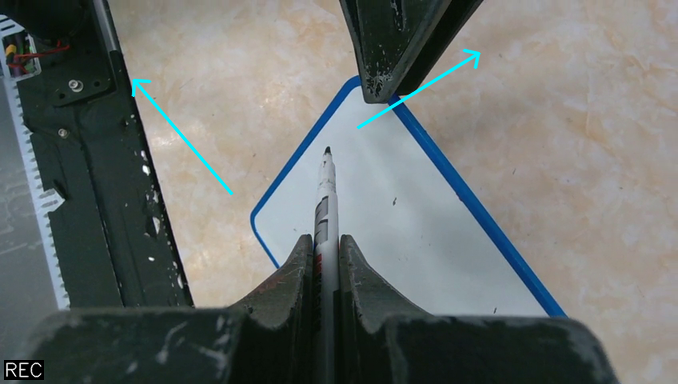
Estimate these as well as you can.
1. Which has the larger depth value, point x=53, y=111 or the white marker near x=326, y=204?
Point x=53, y=111 is the more distant one.
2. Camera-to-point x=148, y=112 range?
Looks like 0.380 m.
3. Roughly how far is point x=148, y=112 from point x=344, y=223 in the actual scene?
Close to 0.277 m.
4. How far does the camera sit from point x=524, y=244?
I'd say 0.352 m.
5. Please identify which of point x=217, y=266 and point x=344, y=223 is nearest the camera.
It's point x=344, y=223.
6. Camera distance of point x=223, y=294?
Around 0.355 m.
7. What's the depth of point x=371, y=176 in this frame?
Maybe 0.213 m.
